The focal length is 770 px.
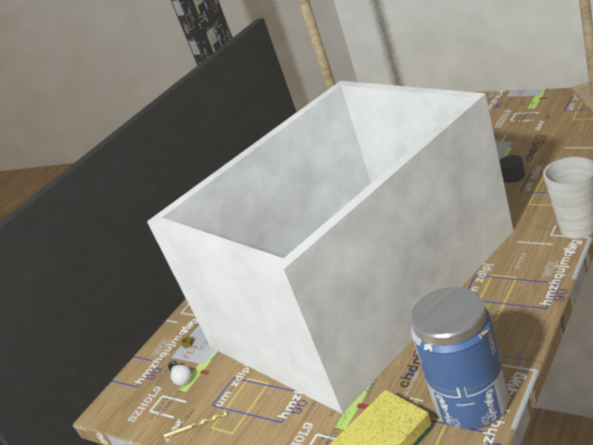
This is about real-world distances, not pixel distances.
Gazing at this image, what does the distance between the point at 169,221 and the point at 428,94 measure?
383 mm

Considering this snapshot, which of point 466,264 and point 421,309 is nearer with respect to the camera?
point 421,309

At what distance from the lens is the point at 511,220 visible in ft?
3.644

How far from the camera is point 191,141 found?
150.9cm

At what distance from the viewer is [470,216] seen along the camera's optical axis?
100.7cm

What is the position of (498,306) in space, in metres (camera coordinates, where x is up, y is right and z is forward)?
(-0.107, 0.257, 0.970)

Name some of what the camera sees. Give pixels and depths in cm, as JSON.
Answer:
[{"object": "cup", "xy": [573, 196], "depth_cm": 98.5}, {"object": "jar", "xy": [460, 357], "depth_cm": 76.4}, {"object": "cylinder", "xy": [511, 168], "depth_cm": 117.5}, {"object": "bulb", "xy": [179, 373], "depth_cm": 102.5}]

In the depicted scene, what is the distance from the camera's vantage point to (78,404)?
131.9 cm

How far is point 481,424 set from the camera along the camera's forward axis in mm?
814

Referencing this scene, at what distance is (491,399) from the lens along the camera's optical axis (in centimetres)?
80.2

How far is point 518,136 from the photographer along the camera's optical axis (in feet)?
4.261

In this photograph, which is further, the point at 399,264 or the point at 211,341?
the point at 211,341

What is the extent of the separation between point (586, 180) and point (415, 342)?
356mm

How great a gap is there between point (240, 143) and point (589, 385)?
39.55 inches

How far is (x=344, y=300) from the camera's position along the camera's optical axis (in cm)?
86.7

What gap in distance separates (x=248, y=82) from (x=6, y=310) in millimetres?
709

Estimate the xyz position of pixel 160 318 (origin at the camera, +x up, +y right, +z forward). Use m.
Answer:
(-0.182, -0.257, 1.467)

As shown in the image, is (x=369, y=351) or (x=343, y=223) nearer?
(x=343, y=223)
